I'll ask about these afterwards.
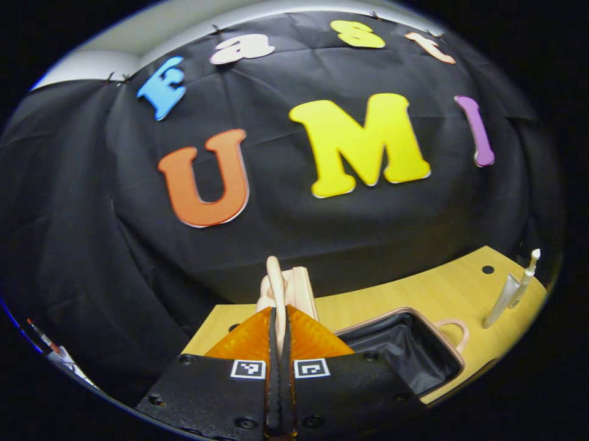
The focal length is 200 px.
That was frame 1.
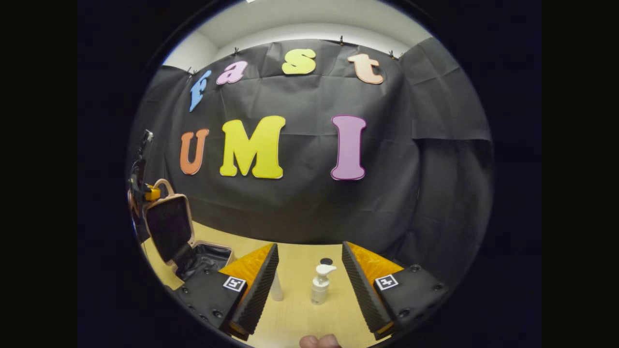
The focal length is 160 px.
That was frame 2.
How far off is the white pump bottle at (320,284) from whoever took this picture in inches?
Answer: 13.0
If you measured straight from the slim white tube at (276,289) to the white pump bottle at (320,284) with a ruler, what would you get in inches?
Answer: 5.8
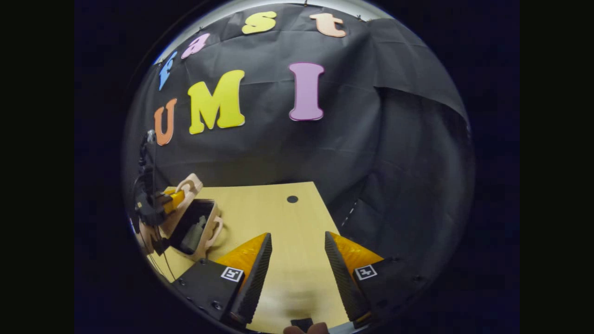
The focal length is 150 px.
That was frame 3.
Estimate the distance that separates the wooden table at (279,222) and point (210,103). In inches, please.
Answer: 28.1
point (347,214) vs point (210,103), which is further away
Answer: point (347,214)
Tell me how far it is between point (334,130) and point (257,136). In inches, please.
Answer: 15.6
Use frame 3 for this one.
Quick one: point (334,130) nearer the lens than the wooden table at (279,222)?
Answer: no
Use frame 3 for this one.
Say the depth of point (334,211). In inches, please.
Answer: 42.0
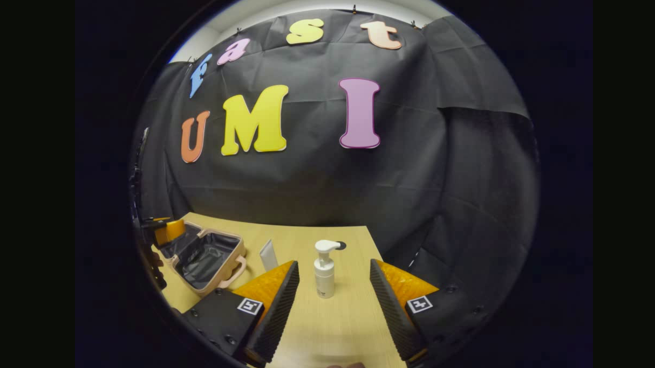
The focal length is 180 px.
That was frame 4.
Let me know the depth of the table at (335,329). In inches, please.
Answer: 10.4
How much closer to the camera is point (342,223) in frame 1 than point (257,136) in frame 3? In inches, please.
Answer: 8.8
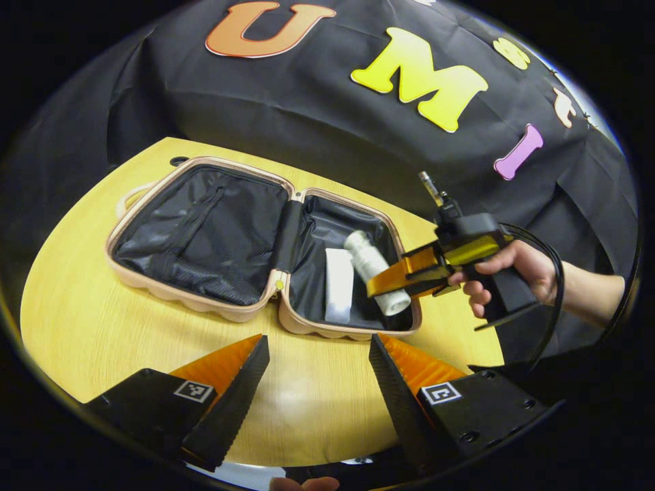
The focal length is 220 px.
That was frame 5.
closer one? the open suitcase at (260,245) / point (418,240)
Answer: open suitcase at (260,245)
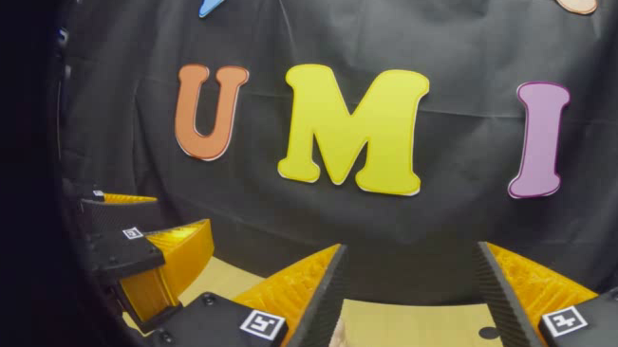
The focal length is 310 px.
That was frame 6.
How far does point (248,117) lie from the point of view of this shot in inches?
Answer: 34.5
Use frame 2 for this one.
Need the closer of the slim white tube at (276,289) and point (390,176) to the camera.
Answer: slim white tube at (276,289)
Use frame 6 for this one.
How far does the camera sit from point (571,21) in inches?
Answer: 20.8
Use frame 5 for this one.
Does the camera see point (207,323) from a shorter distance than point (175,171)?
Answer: yes
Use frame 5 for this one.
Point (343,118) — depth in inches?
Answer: 18.3
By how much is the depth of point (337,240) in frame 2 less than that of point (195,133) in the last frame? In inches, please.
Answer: 6.5
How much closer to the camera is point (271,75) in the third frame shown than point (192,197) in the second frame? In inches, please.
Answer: 10.7
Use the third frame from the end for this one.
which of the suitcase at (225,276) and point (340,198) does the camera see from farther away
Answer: point (340,198)
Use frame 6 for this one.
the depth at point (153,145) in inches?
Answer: 41.7
